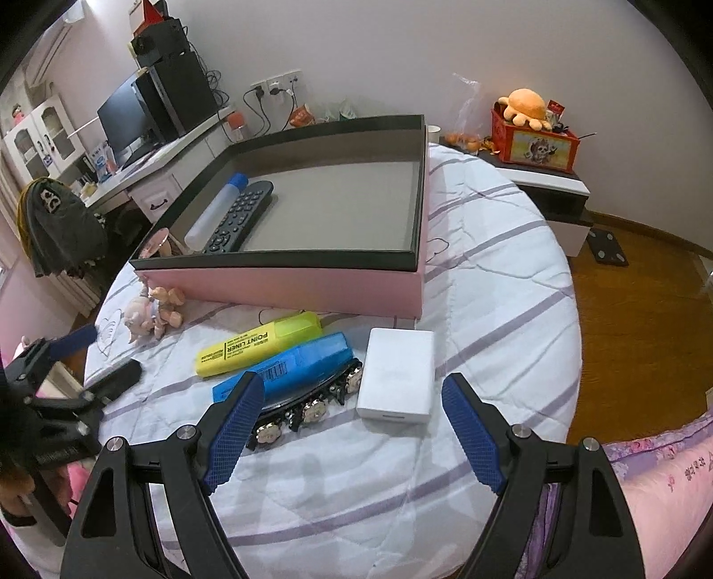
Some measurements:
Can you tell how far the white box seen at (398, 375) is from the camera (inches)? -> The camera is 5 inches from the white box seen at (398, 375).
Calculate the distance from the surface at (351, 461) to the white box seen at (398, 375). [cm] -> It comes to 5 centimetres.
